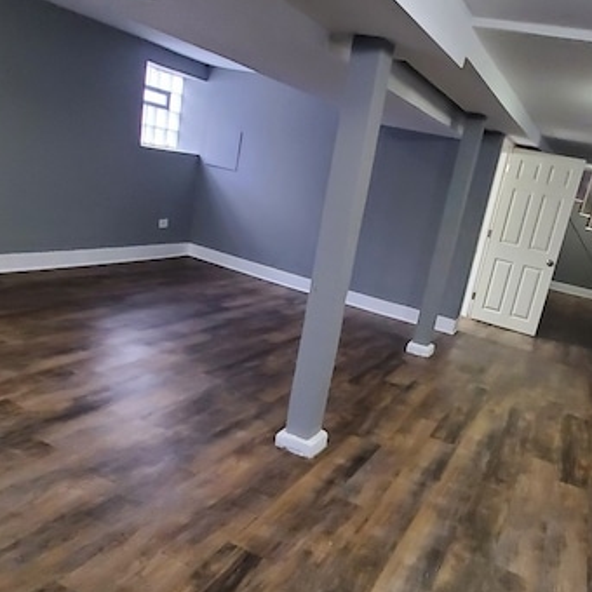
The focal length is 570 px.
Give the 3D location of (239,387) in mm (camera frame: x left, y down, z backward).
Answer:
(362, 622, -3846)

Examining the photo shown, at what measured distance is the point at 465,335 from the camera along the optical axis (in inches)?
249

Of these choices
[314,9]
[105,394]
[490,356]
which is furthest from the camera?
[490,356]

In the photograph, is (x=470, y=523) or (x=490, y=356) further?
(x=490, y=356)

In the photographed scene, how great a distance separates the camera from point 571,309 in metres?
9.05

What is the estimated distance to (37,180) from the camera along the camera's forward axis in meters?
5.57

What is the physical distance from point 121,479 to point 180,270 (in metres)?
4.44

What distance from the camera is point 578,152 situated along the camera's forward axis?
296 inches

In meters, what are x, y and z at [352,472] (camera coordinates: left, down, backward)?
(-0.31, 0.95, -2.97)

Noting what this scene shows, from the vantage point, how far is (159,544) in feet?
7.34

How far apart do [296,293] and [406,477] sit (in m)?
3.89

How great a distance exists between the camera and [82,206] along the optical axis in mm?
6071

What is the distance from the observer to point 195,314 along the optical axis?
17.5 feet

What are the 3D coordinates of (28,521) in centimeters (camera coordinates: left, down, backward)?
(101, 87, -227)

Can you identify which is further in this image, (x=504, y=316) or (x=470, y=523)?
(x=504, y=316)

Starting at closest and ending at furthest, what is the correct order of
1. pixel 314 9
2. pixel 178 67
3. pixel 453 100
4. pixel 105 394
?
pixel 314 9, pixel 105 394, pixel 453 100, pixel 178 67

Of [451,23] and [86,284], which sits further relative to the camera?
[86,284]

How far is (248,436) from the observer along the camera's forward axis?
320 cm

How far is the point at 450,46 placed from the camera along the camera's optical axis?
2.56m

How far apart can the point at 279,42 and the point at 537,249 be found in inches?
178

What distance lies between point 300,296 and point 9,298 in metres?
2.92

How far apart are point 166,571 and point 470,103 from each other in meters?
3.78

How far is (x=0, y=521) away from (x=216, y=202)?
5506 millimetres
